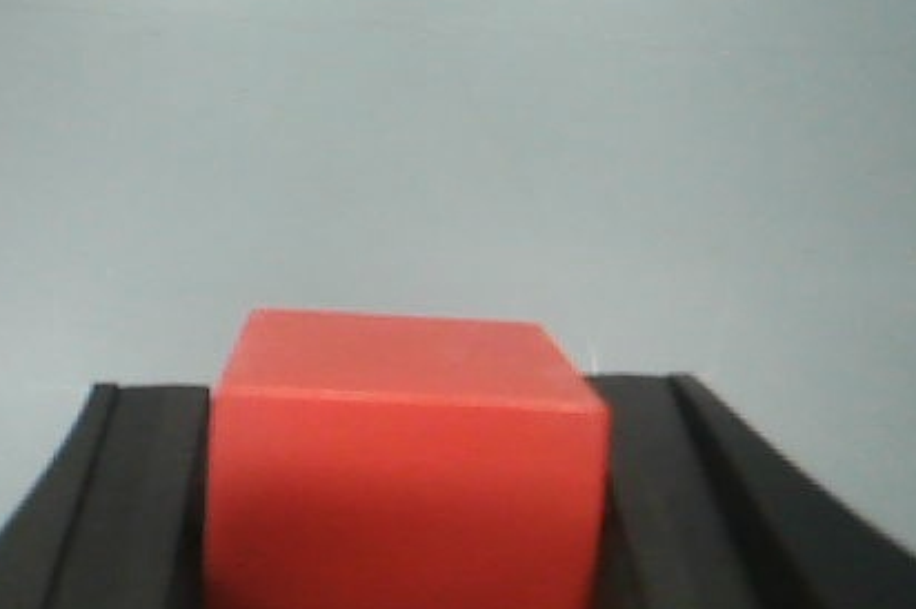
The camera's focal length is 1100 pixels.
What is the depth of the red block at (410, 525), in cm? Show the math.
True size ~ 3.4 cm
Endpoints: (206, 516), (600, 535)
Apparent size = sqrt((600 - 206)**2 + (535 - 516)**2) = 394 px
Distance from the camera = focal length * true size / apparent size = 1100 * 3.4 / 394 = 9.5 cm
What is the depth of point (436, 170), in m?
1.39
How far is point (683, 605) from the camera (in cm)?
8.4
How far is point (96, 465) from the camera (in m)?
0.10
